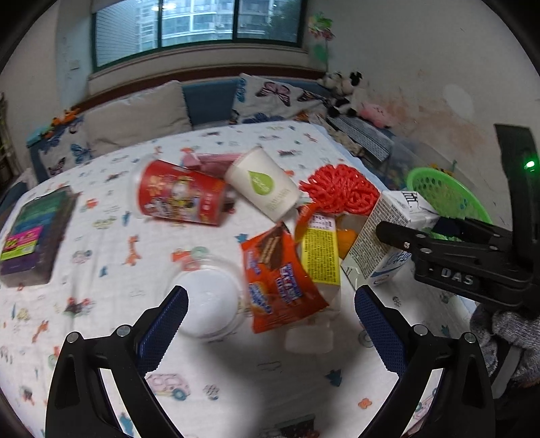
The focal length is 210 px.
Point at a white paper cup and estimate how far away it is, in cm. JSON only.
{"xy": [255, 175], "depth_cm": 23.3}
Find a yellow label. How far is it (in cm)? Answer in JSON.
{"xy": [319, 242], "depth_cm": 19.2}
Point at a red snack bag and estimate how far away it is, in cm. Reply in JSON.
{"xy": [284, 295], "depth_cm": 15.3}
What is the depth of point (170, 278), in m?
0.210
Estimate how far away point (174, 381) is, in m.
0.137
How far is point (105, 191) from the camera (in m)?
0.307
